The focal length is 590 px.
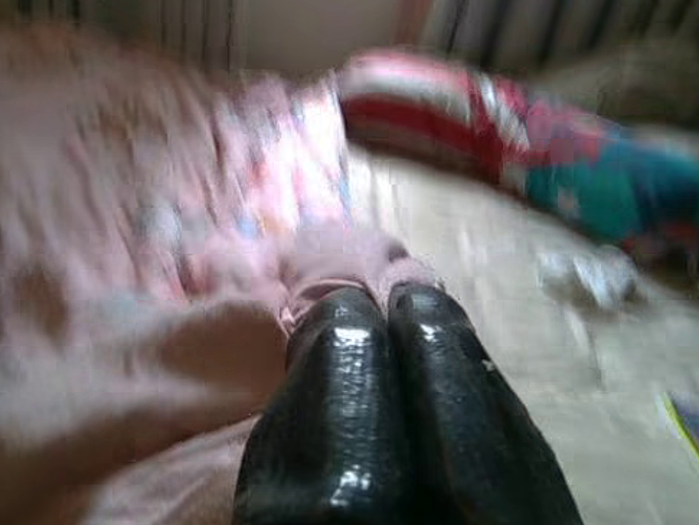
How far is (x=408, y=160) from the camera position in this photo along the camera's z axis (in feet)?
3.55

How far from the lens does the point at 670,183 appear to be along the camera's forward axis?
902 millimetres

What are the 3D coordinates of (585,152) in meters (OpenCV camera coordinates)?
(0.382, -0.179, 0.941)

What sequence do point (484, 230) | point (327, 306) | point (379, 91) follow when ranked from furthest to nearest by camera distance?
1. point (379, 91)
2. point (484, 230)
3. point (327, 306)

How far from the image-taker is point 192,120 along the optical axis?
0.98 meters

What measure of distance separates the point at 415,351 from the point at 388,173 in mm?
947

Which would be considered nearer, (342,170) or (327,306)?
(327,306)

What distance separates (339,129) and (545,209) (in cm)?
39.1

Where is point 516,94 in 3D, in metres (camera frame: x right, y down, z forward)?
(0.292, -0.295, 1.019)

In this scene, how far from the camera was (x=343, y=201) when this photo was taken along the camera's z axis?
84.5 centimetres

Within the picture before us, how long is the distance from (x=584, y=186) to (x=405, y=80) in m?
0.35

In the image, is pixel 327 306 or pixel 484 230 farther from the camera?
pixel 484 230

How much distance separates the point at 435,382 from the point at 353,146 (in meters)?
1.01

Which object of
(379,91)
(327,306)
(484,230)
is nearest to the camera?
(327,306)

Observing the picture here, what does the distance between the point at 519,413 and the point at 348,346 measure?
22mm

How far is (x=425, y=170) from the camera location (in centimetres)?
105.4

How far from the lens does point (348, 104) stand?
104.9 centimetres

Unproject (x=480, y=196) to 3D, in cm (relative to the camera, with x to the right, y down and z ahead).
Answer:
(22.4, -11.3, 99.9)

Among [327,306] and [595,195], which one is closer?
[327,306]

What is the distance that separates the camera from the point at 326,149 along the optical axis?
0.98 meters

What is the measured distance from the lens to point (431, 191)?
3.213ft

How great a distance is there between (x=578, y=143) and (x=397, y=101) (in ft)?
1.03

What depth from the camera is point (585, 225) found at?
3.074 ft
